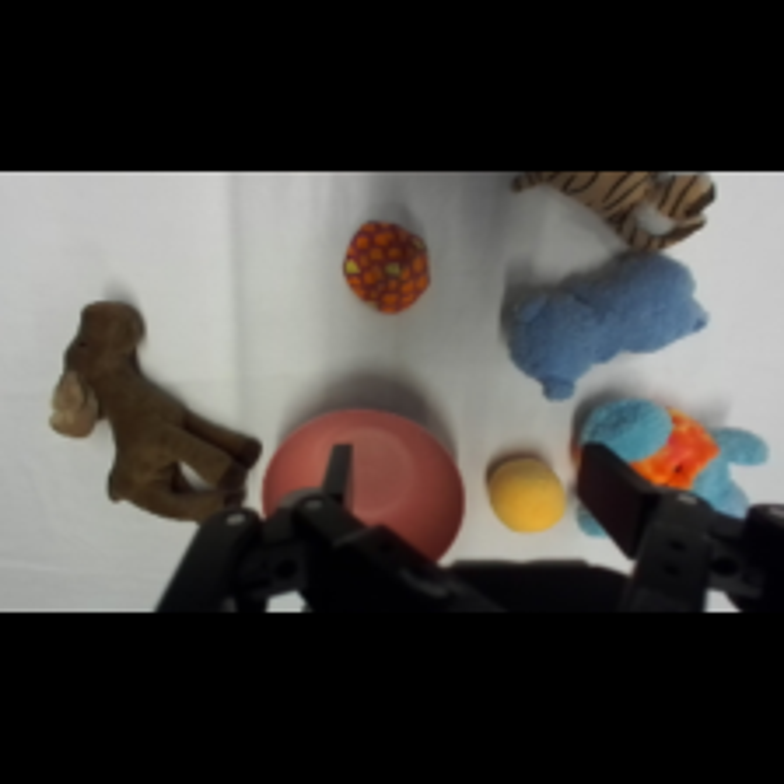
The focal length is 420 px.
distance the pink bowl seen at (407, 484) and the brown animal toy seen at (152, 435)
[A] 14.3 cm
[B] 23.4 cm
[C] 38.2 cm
B
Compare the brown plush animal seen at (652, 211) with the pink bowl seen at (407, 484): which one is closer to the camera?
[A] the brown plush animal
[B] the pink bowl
A
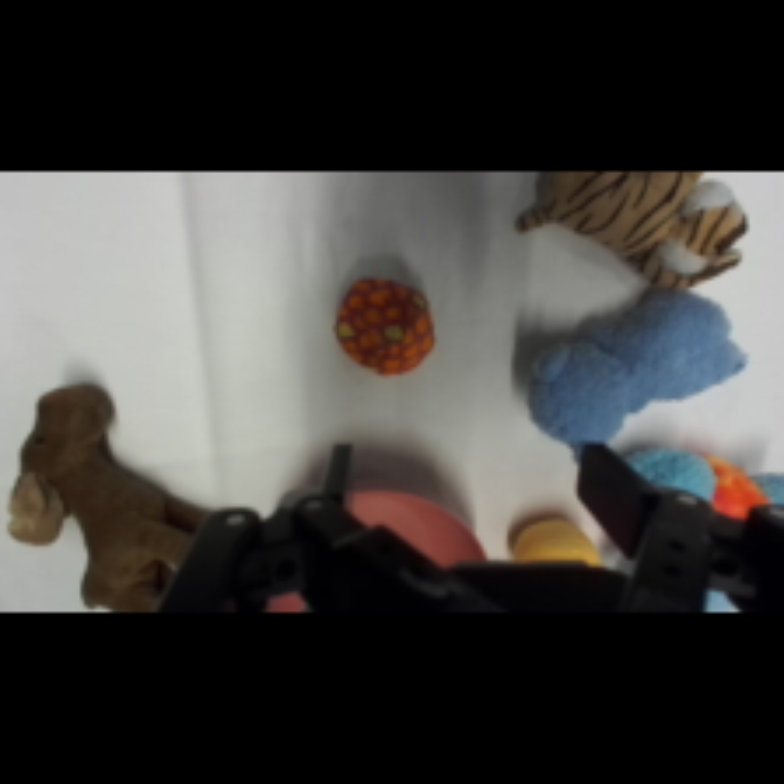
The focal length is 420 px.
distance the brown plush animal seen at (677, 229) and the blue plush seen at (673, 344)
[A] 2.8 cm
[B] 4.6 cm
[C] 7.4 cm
C
